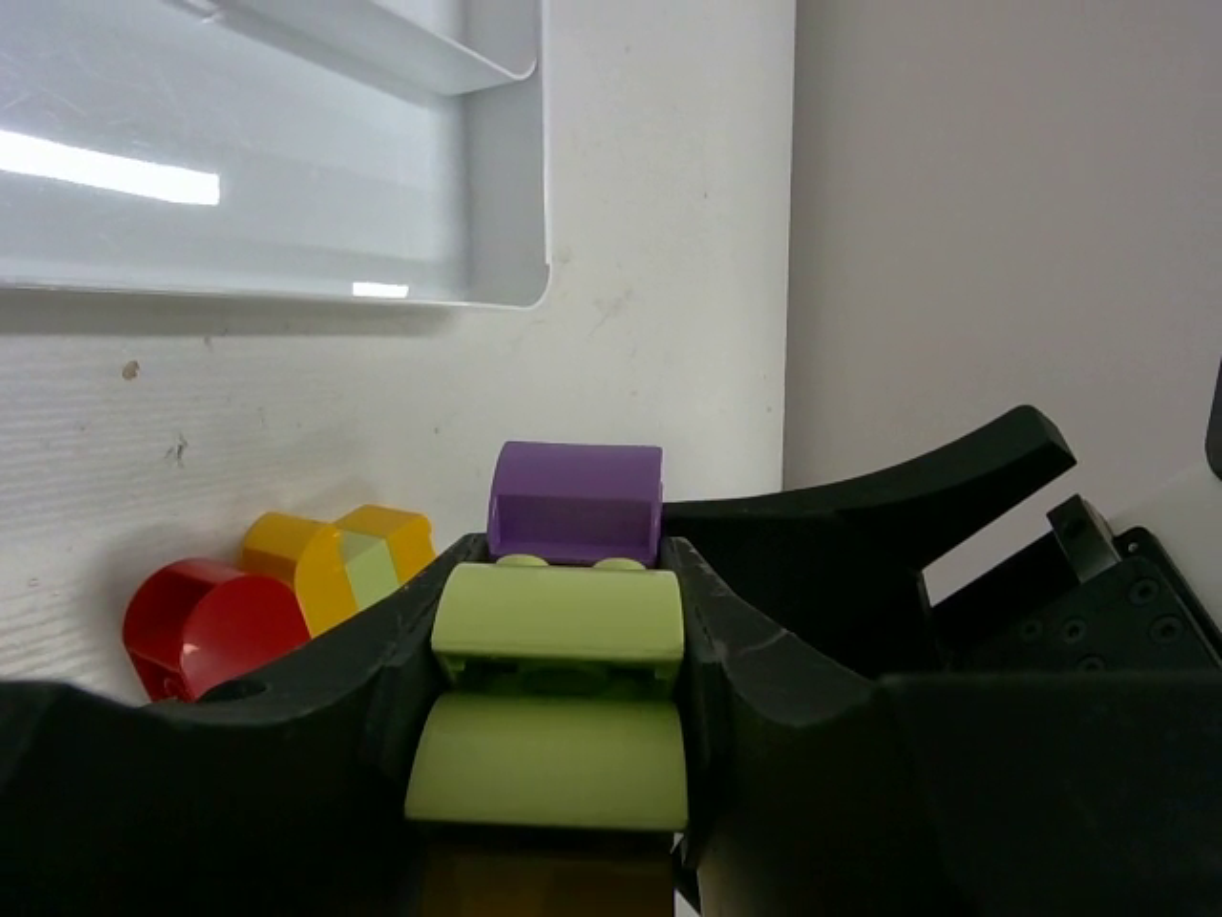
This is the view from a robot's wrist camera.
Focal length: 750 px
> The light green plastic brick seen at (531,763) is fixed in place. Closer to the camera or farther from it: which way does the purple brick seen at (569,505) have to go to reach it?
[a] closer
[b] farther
[a] closer
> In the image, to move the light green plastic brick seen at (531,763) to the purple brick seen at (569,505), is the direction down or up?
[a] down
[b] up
[b] up
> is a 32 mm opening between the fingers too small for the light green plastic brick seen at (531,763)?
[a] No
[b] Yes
[a] No
